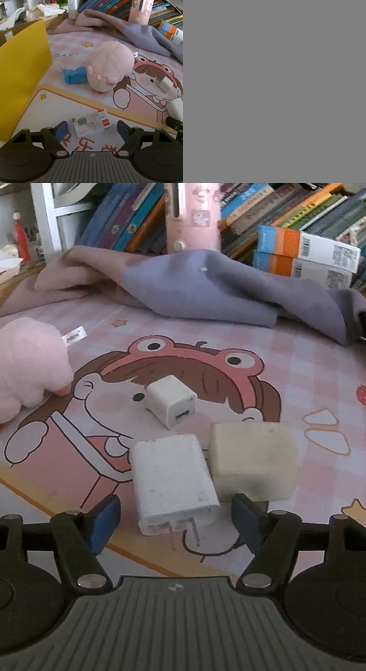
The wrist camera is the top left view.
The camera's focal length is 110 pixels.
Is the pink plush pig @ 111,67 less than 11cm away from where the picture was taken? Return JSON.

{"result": false}

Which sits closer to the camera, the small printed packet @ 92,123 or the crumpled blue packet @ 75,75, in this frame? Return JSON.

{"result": "small printed packet"}

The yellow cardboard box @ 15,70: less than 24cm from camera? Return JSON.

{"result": true}

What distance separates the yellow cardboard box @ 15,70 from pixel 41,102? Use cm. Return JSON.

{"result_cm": 7.8}

